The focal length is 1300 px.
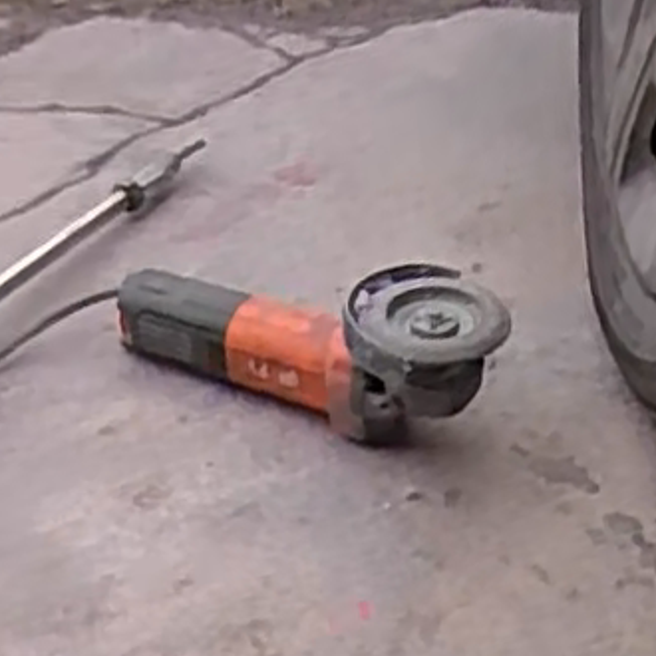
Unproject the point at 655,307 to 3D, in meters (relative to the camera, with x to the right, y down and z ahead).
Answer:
(0.190, -0.011, 0.764)

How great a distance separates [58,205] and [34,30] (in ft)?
1.30

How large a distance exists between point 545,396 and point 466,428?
0.222 feet

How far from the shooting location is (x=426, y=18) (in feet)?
4.47

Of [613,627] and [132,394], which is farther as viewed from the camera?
[132,394]

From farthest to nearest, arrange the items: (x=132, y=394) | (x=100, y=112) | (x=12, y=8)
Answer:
(x=12, y=8), (x=100, y=112), (x=132, y=394)

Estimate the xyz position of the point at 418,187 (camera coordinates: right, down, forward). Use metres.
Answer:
(0.074, -0.112, 1.085)

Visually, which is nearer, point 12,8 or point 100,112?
point 100,112

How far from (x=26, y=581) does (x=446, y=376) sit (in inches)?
10.78

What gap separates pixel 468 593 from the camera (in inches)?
28.62

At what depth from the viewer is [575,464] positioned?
0.81 m

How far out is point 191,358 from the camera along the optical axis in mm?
877

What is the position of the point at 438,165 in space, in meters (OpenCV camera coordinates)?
(0.092, -0.133, 1.119)

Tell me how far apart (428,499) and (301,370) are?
117 millimetres

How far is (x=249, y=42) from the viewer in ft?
4.30

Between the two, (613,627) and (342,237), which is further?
(342,237)

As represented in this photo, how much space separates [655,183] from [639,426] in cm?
15.5

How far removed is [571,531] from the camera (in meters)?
0.77

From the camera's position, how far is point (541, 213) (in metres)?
1.06

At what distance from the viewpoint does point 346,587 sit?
0.73m

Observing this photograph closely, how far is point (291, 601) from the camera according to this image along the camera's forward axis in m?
0.73

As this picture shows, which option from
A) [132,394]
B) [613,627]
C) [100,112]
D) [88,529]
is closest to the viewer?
[613,627]

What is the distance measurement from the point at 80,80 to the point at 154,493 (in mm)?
598
